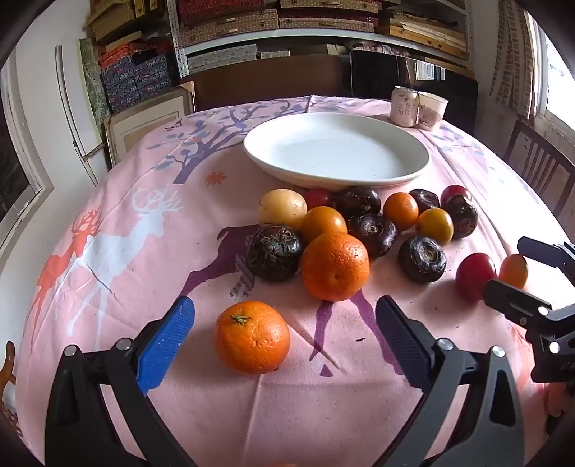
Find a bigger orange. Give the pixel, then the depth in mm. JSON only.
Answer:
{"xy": [335, 266], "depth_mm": 129}

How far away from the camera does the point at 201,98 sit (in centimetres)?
99.3

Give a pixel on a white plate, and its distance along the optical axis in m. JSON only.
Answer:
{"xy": [336, 151], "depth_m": 0.300}

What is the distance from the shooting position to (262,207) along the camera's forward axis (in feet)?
0.603

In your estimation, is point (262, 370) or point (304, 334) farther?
point (304, 334)

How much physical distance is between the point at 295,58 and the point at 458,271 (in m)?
1.234

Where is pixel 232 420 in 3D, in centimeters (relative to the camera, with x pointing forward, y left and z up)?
(9.6, 3.1, -11.0)

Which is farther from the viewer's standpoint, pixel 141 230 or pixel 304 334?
pixel 141 230

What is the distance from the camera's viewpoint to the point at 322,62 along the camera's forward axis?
900mm

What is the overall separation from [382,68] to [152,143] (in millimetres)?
2550

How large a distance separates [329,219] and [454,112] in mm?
1542

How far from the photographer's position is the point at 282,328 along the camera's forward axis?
0.115 metres

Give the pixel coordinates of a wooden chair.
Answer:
(542, 161)

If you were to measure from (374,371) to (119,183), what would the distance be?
435 millimetres

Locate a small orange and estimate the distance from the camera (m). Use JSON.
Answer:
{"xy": [251, 338], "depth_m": 0.104}

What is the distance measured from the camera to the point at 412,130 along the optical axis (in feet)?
1.258

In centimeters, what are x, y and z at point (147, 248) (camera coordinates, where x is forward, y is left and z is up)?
(20.3, 14.5, -1.3)

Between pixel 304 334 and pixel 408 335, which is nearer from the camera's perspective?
pixel 408 335

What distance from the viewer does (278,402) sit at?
10.5cm

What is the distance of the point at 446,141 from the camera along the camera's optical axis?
34.0 centimetres

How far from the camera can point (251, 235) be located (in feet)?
0.672
